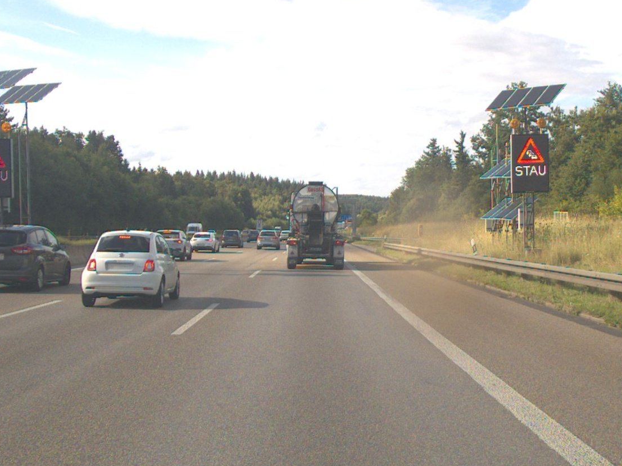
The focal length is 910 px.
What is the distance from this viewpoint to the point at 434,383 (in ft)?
30.9

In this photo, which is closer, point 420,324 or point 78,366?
point 78,366

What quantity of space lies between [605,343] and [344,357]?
4121mm

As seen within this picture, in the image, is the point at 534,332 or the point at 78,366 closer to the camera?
the point at 78,366

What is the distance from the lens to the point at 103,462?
20.0ft

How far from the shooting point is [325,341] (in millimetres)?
13006

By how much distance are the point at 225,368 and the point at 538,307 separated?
33.9 feet

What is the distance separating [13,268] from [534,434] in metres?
16.8

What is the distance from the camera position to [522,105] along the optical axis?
3335 centimetres

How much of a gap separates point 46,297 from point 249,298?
15.4ft

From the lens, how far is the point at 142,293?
56.9 feet

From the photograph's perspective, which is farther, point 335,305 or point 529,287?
point 529,287

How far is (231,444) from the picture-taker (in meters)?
6.60

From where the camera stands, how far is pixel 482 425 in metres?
7.31

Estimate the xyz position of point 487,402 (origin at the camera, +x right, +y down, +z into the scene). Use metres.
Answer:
(1.62, 1.48, 8.25)

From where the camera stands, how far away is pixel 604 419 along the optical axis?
7.59 meters

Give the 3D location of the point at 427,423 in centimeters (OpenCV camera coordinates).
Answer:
(95, 148, 735)

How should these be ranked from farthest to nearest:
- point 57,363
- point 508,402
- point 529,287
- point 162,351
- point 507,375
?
point 529,287 → point 162,351 → point 57,363 → point 507,375 → point 508,402

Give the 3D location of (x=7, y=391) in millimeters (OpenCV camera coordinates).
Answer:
(-2910, 1452, 8769)

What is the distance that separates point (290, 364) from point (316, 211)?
28.2 meters

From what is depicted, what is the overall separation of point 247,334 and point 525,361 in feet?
14.7

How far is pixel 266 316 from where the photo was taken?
16.9 meters

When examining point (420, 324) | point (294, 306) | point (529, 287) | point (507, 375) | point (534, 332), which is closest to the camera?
point (507, 375)
